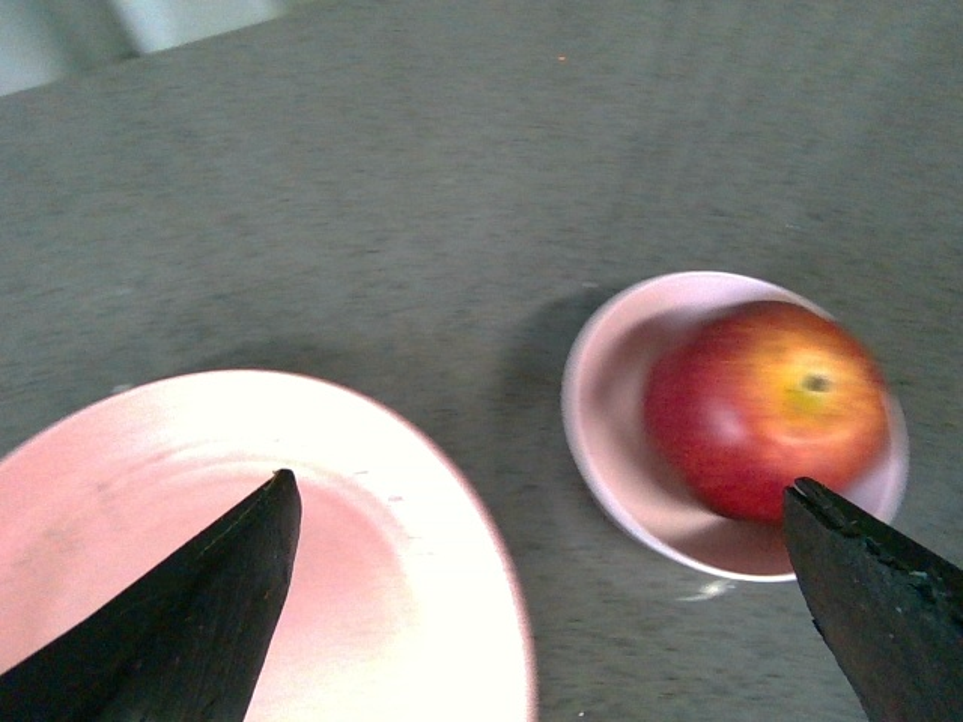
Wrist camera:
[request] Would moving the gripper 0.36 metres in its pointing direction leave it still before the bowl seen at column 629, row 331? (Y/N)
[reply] N.
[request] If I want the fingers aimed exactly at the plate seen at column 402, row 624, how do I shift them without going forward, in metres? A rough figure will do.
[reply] Left by 0.04 metres, down by 0.13 metres.
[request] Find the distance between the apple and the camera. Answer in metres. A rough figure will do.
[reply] 0.20 metres.
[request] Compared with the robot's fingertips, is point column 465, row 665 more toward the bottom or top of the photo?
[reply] Bottom.
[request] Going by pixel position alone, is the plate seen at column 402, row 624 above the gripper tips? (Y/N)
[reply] N.
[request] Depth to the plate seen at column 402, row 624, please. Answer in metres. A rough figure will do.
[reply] 0.22 metres.
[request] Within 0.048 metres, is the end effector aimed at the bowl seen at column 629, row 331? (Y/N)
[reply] N.
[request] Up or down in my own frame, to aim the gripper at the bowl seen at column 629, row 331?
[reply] Down.
